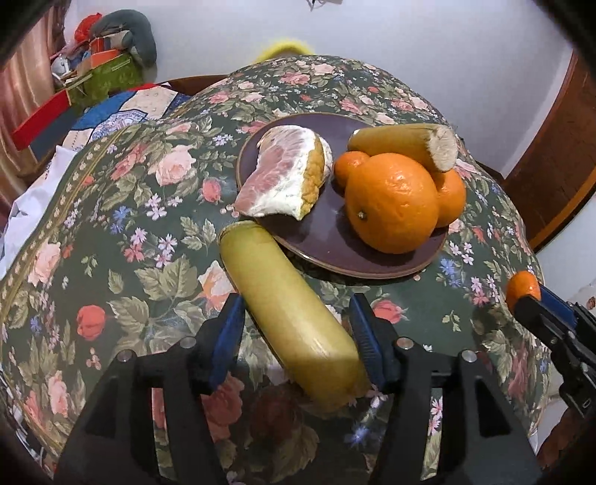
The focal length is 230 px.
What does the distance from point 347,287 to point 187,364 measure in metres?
0.108

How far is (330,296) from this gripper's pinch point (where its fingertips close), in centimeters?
2.2

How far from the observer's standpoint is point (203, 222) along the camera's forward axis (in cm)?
15.2

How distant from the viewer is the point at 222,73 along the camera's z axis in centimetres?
110.2

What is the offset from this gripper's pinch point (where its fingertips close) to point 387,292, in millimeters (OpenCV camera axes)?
(60, 0, 13)

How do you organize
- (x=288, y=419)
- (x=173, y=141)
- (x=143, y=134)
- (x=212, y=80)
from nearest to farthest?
(x=288, y=419)
(x=173, y=141)
(x=143, y=134)
(x=212, y=80)

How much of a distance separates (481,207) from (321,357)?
270 mm

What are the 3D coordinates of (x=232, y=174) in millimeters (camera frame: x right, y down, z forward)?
(-55, -56, 181)

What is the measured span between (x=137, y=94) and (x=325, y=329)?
1010mm

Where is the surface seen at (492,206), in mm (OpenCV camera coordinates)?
(282, -50, 243)

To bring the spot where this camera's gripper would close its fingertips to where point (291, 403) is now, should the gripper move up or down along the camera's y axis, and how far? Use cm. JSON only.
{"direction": "down", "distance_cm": 4.8}

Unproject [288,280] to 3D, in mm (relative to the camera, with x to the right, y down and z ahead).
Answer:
(-5, 19, 111)

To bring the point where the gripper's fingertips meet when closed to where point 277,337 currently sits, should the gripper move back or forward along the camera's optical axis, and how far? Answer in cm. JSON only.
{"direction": "back", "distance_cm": 3.1}

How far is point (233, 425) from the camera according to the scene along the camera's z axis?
3.26 inches

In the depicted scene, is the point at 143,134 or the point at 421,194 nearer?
the point at 421,194

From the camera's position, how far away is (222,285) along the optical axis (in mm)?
129

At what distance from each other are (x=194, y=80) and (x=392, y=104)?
709 millimetres

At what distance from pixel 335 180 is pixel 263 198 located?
0.092 m

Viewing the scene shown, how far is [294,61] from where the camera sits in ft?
1.447

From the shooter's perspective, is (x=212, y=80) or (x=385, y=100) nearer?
(x=385, y=100)

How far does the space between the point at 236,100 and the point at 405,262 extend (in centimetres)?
38.6

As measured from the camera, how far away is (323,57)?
1.484 feet

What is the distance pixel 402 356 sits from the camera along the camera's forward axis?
0.068 m

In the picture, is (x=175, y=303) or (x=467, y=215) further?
(x=467, y=215)

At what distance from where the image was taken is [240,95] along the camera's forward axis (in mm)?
364

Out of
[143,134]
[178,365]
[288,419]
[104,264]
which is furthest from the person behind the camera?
[143,134]

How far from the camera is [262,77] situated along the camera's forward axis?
0.405 meters
